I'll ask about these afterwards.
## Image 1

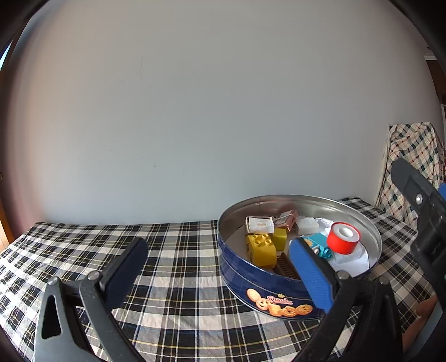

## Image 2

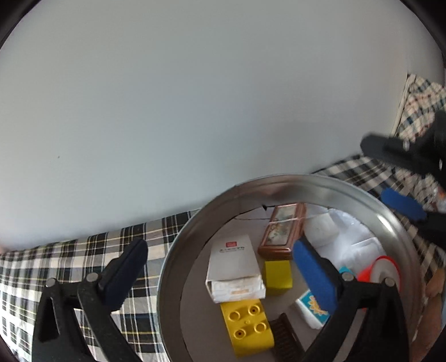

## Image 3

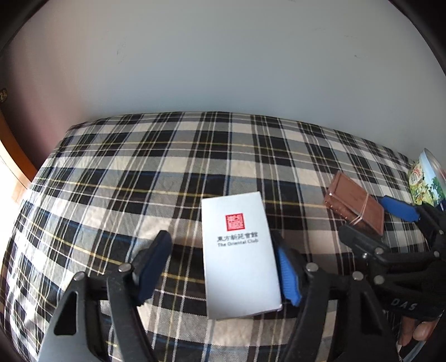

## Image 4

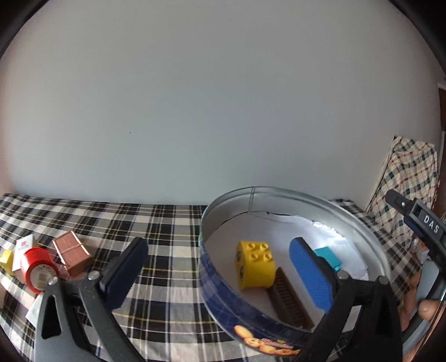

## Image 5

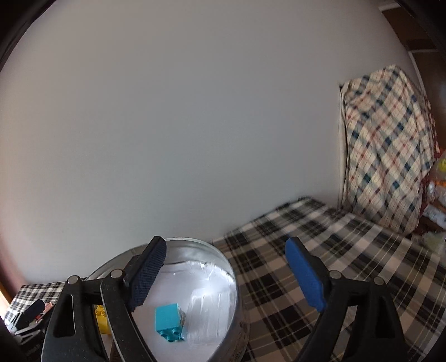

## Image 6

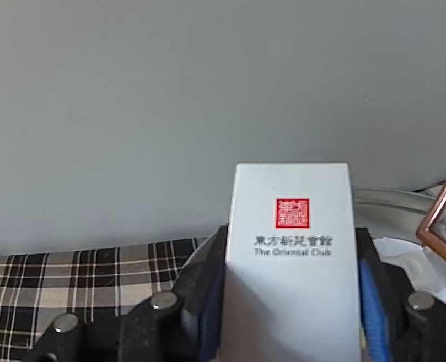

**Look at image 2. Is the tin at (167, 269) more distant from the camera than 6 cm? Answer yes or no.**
Yes

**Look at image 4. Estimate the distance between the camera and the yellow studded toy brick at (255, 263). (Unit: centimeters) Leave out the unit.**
17.4

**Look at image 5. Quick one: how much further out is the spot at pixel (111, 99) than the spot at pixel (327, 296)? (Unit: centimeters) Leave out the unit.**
20.8

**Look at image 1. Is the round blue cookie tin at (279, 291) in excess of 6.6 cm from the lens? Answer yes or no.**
Yes

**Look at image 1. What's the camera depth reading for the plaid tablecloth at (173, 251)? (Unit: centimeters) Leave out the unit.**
29.1

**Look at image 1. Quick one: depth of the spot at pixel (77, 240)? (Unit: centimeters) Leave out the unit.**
29.4

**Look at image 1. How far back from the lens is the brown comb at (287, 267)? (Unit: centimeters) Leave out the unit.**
20.3

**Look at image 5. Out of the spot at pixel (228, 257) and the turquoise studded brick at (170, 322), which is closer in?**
turquoise studded brick at (170, 322)

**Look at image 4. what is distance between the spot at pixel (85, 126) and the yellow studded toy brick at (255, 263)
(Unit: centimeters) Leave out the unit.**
40.7

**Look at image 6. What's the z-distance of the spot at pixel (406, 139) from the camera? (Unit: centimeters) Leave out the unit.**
32.4

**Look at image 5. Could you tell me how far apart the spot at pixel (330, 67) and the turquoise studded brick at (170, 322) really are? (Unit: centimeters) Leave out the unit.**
71.2

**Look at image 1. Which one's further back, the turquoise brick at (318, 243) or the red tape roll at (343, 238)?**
turquoise brick

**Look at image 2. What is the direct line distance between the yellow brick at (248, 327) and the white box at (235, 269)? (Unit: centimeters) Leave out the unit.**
5.0

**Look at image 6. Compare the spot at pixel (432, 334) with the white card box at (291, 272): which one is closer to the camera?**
spot at pixel (432, 334)

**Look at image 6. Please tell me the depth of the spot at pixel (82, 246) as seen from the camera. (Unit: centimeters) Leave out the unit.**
29.5

